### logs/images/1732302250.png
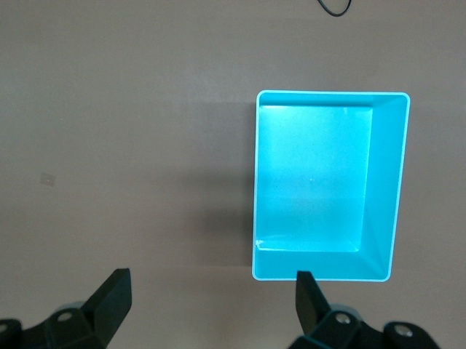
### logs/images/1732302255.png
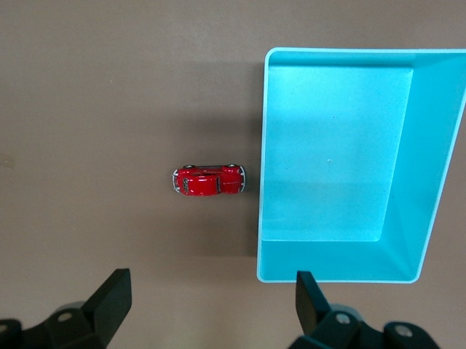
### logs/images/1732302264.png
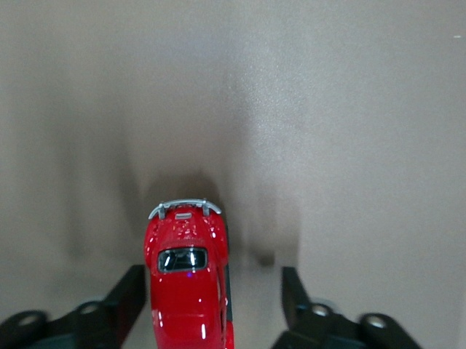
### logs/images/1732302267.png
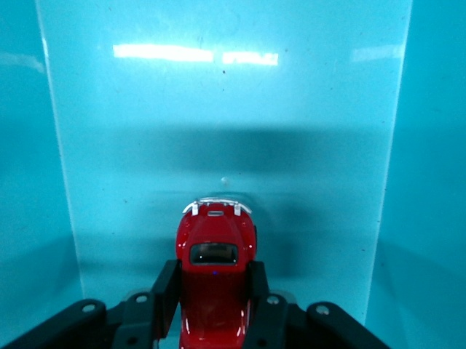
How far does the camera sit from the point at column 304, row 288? Approximately 21.5 centimeters
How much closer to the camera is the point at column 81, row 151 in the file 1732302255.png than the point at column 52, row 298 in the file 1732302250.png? 14.9 centimeters
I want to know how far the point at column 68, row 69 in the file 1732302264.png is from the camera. Approximately 14.7 centimeters
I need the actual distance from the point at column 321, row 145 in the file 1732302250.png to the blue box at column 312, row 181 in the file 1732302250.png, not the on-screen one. Approximately 7.3 centimeters
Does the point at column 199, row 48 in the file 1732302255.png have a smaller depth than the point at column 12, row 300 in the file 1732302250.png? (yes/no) Yes
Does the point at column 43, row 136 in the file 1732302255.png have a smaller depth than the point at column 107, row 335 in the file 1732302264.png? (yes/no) No
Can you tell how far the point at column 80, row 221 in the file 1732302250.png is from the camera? Approximately 57.6 centimeters
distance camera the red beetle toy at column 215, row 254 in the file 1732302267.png Approximately 15.0 centimeters
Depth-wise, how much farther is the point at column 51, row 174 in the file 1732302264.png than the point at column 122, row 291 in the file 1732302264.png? Approximately 3.1 centimeters
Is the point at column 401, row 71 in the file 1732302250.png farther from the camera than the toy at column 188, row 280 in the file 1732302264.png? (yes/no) Yes
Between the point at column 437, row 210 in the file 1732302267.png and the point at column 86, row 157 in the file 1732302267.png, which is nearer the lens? The point at column 437, row 210 in the file 1732302267.png
